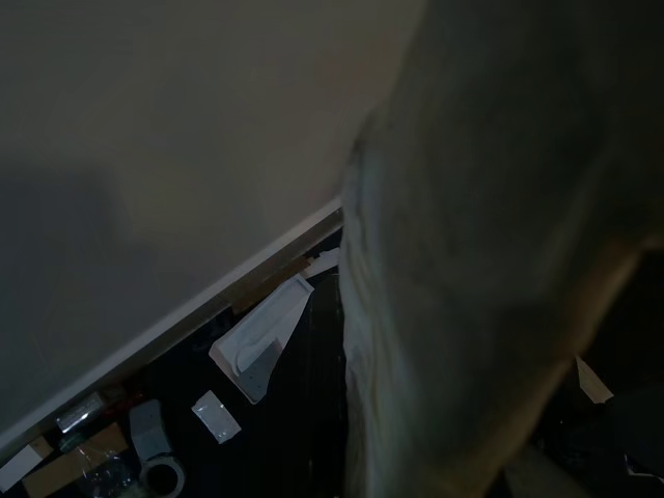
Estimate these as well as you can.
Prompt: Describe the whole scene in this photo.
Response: The photo is dim and tilted, with a plain grey surface filling the upper left and a large, blurry pale shape that looks like cloth covering much of the right side. Below the grey surface, a dark area holds a scatter of small things, including a white tray-like item, a small pale packet, some brown pieces that look like cardboard, and a grey object with a ring-shaped end.

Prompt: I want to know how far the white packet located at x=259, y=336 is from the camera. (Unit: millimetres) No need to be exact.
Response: 619

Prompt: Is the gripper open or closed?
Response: Can't tell; no jaws are clearly visible.

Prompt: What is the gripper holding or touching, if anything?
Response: It isn't clear, because no gripper jaws can be made out, though a large pale cloth-like shape is close to the camera.

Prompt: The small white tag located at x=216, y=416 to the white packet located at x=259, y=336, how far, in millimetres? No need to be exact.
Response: 127

